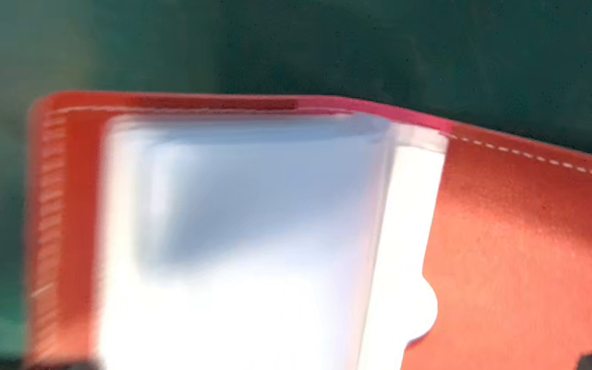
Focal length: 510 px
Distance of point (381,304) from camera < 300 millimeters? yes
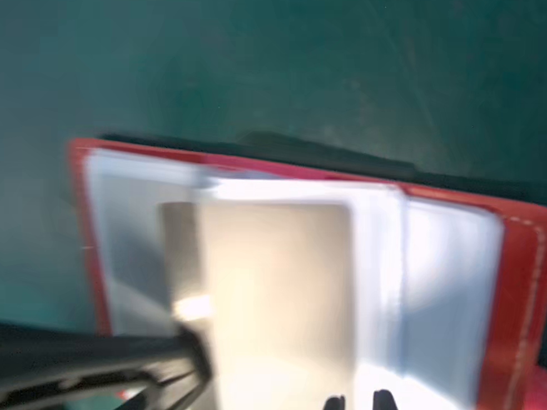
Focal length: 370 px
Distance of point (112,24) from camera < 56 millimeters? no
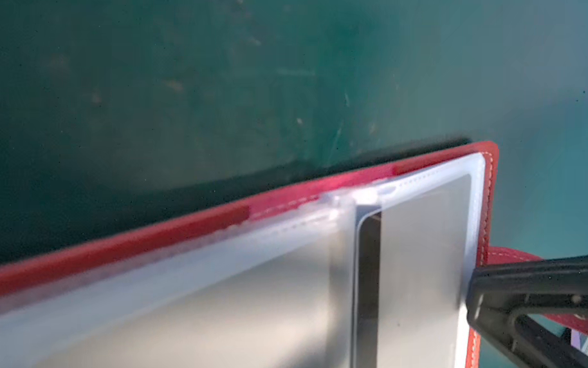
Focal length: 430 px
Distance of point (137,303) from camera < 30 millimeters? no
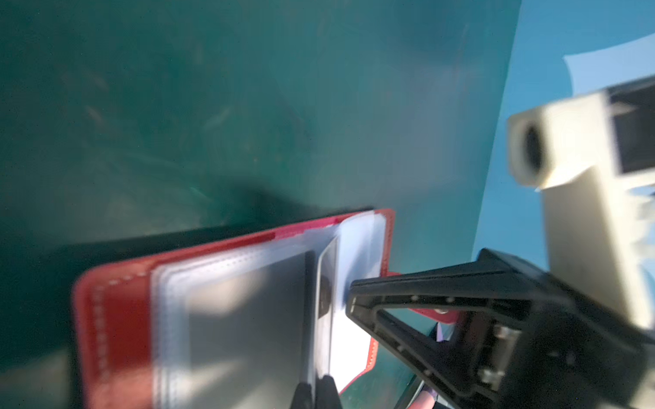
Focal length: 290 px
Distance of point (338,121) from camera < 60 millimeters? no
